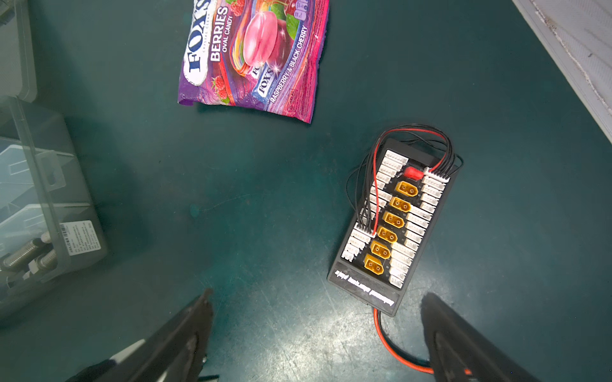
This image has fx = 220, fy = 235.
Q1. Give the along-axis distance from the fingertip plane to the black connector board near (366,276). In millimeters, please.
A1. roughly 77 millimeters

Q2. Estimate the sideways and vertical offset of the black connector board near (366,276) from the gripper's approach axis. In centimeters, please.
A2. 4.8 centimeters to the right, then 7.0 centimeters down

